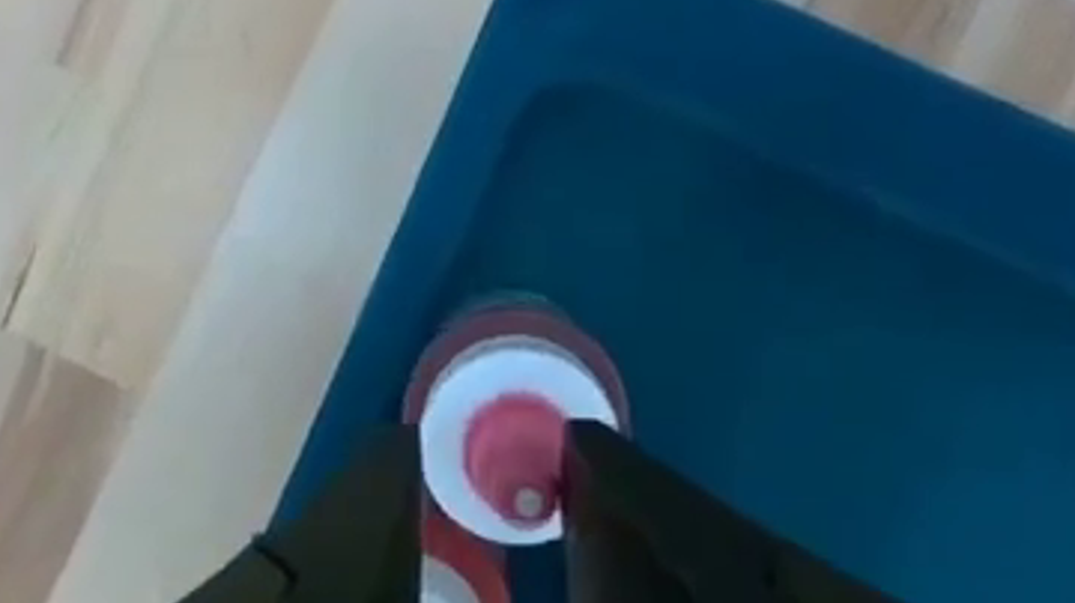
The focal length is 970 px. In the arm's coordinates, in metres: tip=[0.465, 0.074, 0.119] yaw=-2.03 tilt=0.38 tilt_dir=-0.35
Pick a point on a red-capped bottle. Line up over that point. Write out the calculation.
Red-capped bottle: pixel (515, 449)
Going straight down, the gripper lands at: (495, 457)
Gap right in the picture ≈ 0.003 m
Gap up in the picture ≈ 0.000 m
Picture right, in the arm's axes = (cos(yaw), sin(yaw)) = (cos(-2.03), sin(-2.03)) = (-0.443, -0.896)
Picture up, in the arm's axes = (-sin(yaw), cos(yaw)) = (0.896, -0.443)
Move = gap right × picture right + gap up × picture up = 0.003 × (-0.443, -0.896) + 0.000 × (0.896, -0.443) = (-0.001, -0.003) m
Target = tip + move = (0.465, 0.074) + (-0.001, -0.003) = (0.464, 0.071) m
Length of the move = √((-0.001)² + (-0.003)²) = 0.003 m
Lined up to begin with (within 0.02 m)? 0.003 < 0.02, so yes
